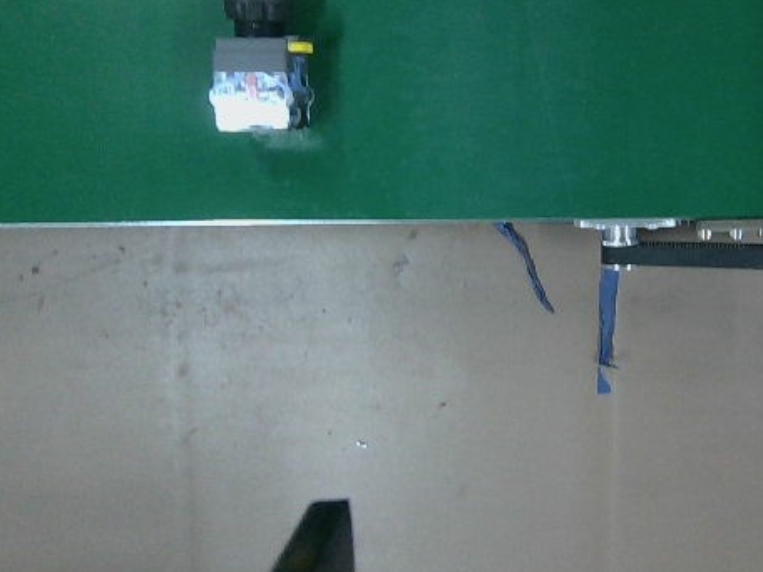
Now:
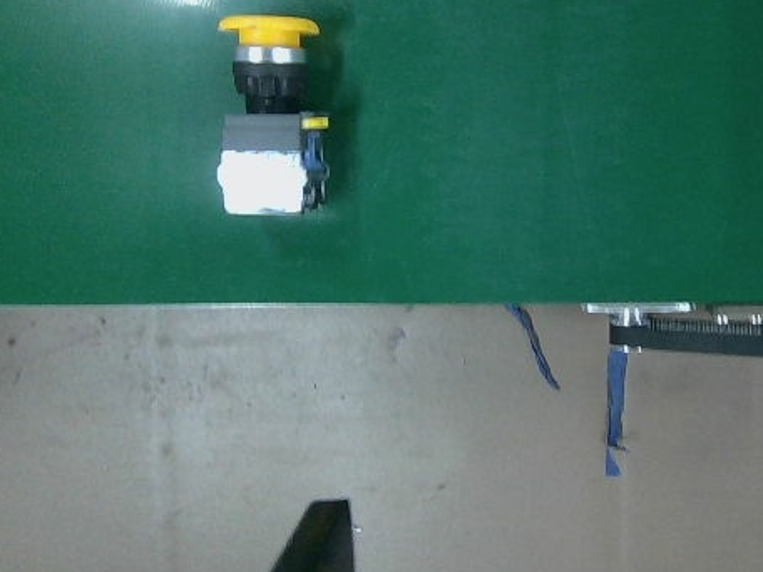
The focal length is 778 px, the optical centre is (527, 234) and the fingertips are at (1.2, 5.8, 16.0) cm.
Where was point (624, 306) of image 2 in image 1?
[610, 224]
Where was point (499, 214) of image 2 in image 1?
[472, 136]
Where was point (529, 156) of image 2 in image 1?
[501, 81]
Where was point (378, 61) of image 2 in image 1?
out of view
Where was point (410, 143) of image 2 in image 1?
[390, 69]
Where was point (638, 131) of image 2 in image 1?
[603, 57]
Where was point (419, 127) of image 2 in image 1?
[397, 55]
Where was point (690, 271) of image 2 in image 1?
[655, 188]
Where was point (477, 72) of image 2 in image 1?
[451, 2]
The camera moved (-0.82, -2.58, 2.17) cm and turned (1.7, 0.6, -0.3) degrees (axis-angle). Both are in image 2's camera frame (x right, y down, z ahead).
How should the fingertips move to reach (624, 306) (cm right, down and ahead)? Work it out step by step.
Same point in image 1: (610, 224)
Lens distortion: small
Corrected for the turn = (610, 224) rotated by (-1.7, -0.6, 0.3) degrees = (602, 247)
Disparity in y = 247 − 306 = -59 px
Pixels from centre = 247 − 234 = 13 px
Depth = (focal length × move down − pixels from centre × move ahead) ÷ disparity = (778 × (-2.58) − 13 × 2.17) ÷ (-59) = (-2007.24 − 28.21) ÷ (-59) = -2035.45 ÷ (-59) = 34.5 cm
Right of the camera = (x − centre x) × depth ÷ focal length = (624 − 527) × 34.5 ÷ 778 = 4.3 cm
Down from the camera = (y − centre y) × depth ÷ focal length = (306 − 234) × 34.5 ÷ 778 = 3.2 cm
Offset = (right, down, depth) − fingertips = (4.3, 3.2, 34.5) − (1.2, 5.8, 16.0) = (3.1, -2.6, 18.5) cm
Between the fingers? no
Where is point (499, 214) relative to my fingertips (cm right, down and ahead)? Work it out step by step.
Same point in image 1: (472, 136)
Lens distortion: small
Corrected for the turn = (472, 136) rotated by (-1.7, -0.6, 0.3) degrees = (464, 159)
Disparity in y = 159 − 214 = -55 px
Pixels from centre = 159 − 234 = -75 px
Depth = (focal length × move down − pixels from centre × move ahead) ÷ disparity = (778 × (-2.58) − (-75) × 2.17) ÷ (-55) = (-2007.24 − (-162.75)) ÷ (-55) = -1844.49 ÷ (-55) = 33.5 cm
Right of the camera = (x − centre x) × depth ÷ focal length = (499 − 527) × 33.5 ÷ 778 = -1.2 cm
Down from the camera = (y − centre y) × depth ÷ focal length = (214 − 234) × 33.5 ÷ 778 = -0.9 cm
Offset = (right, down, depth) − fingertips = (-1.2, -0.9, 33.5) − (1.2, 5.8, 16.0) = (-2.4, -6.7, 17.5) cm
Between the fingers? no
